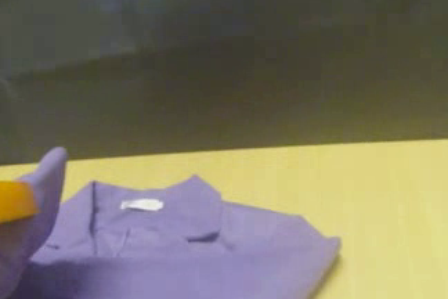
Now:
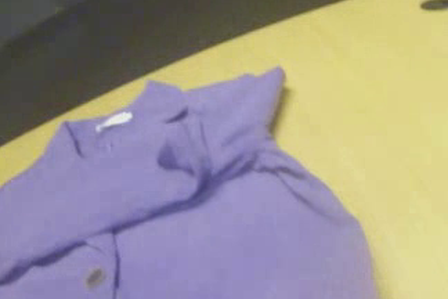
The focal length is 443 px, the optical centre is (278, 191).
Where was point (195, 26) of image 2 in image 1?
[272, 116]
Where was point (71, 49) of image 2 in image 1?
[132, 95]
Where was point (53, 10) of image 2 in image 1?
[126, 47]
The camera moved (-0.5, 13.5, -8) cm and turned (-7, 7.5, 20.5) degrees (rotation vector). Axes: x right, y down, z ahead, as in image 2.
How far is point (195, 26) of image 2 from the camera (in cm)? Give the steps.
Match in image 1: (272, 116)
Lens distortion: too large to triangulate
Estimated depth ≈ 66.6 cm
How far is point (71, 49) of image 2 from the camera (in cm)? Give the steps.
Match in image 1: (132, 95)
Lens distortion: too large to triangulate
Estimated depth ≈ 65.1 cm
